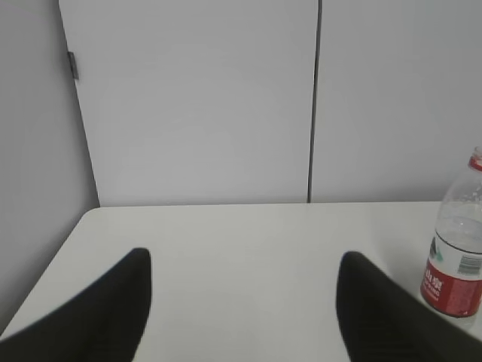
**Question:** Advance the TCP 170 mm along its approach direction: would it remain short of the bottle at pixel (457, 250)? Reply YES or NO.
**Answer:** YES.

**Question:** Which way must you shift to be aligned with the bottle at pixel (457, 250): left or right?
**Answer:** right

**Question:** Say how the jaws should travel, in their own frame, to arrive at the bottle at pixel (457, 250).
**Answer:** 213 mm right; 135 mm down; 222 mm forward.

